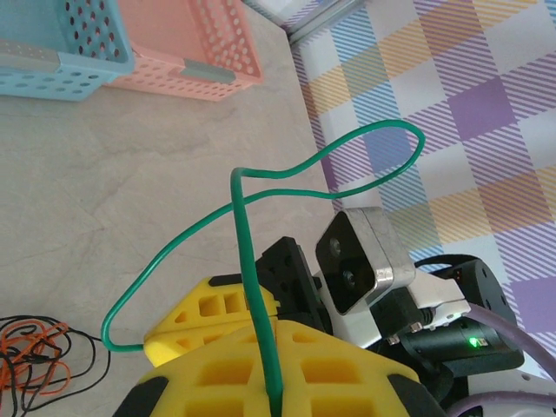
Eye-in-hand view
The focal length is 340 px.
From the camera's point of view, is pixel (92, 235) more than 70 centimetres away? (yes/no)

No.

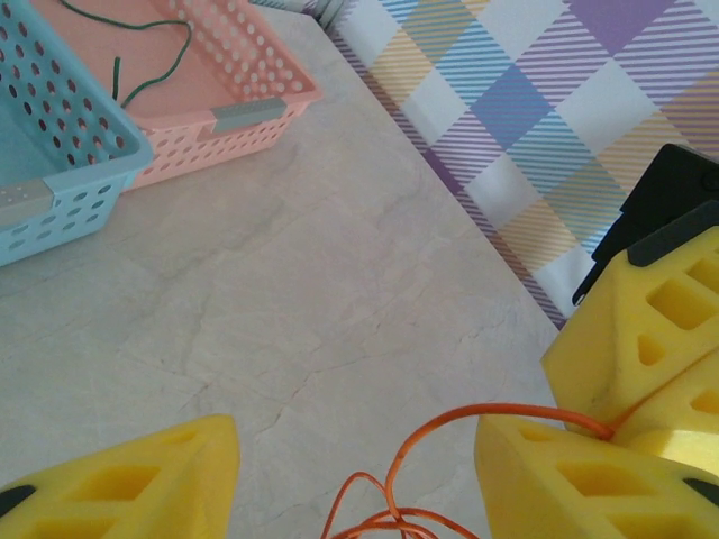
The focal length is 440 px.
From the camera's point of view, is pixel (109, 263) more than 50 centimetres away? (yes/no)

No.

